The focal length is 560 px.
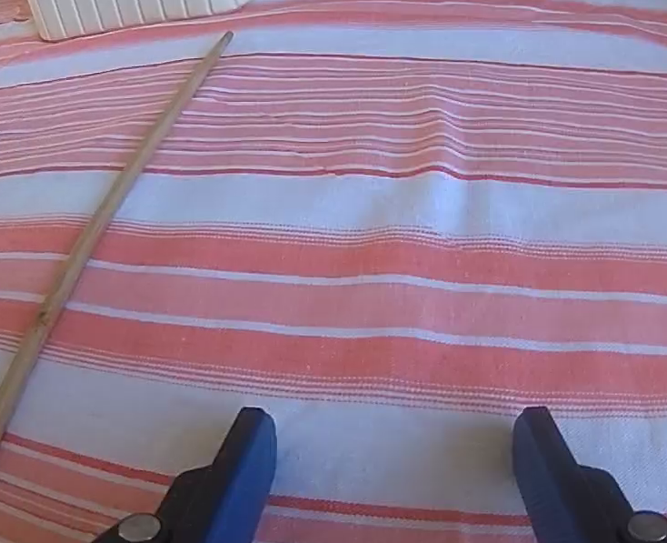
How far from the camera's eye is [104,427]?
0.13 m

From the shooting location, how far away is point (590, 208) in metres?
0.16

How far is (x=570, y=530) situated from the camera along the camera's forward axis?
0.240ft

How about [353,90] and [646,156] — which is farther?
[353,90]

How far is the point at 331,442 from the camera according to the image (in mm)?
123

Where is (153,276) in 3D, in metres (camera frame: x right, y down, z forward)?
(-0.055, 0.002, 0.163)

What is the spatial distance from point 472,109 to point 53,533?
194 millimetres

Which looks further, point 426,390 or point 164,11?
point 164,11

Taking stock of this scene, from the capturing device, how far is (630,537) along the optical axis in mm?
67

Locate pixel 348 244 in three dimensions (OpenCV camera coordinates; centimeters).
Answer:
(0.4, -0.8, 16.3)

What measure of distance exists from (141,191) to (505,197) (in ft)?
0.41

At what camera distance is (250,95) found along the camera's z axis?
0.22m

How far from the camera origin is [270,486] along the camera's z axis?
0.11 metres

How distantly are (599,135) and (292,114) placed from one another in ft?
0.39

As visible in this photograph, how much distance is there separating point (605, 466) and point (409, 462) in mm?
45

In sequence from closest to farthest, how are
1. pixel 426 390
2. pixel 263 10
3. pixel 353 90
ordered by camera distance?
pixel 426 390 → pixel 353 90 → pixel 263 10

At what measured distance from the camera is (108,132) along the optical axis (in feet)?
0.72

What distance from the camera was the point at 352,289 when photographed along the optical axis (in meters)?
0.15

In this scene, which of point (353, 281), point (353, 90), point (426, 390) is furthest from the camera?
point (353, 90)

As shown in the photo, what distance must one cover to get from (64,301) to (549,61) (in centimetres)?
21.4

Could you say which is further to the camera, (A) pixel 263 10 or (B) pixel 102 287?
(A) pixel 263 10

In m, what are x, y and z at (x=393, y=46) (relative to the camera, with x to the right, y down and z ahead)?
(0.026, -0.102, 0.239)

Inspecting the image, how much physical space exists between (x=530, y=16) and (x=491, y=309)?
185 millimetres
